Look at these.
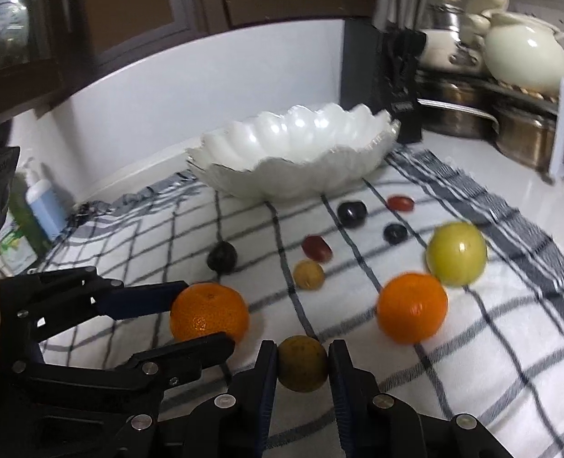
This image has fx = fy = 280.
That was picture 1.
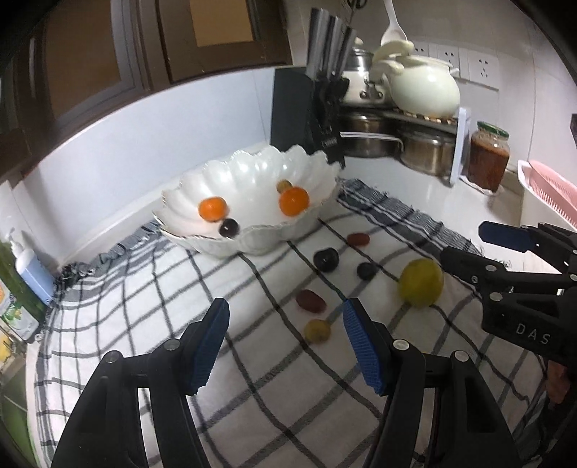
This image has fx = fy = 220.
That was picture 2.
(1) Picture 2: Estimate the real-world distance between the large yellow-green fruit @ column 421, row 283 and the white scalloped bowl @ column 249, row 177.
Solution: 356mm
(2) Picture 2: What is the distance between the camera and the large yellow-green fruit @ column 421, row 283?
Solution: 175mm
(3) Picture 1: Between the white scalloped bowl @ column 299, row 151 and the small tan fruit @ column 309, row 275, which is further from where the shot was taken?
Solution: The white scalloped bowl
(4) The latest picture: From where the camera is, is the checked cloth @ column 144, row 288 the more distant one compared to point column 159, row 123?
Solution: Nope
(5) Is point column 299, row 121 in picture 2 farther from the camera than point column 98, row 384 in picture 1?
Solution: Yep
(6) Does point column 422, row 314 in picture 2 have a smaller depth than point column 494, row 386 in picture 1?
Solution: Nope
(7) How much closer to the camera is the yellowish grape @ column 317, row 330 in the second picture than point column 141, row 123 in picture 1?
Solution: 277mm
